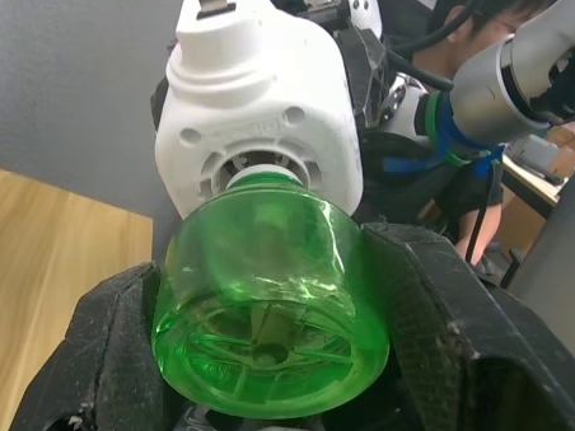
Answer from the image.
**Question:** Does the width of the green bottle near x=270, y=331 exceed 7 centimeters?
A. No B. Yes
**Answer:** A

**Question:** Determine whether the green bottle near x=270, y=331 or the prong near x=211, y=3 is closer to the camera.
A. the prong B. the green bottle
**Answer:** B

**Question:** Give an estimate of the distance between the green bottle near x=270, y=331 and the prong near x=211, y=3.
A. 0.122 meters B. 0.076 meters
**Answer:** B

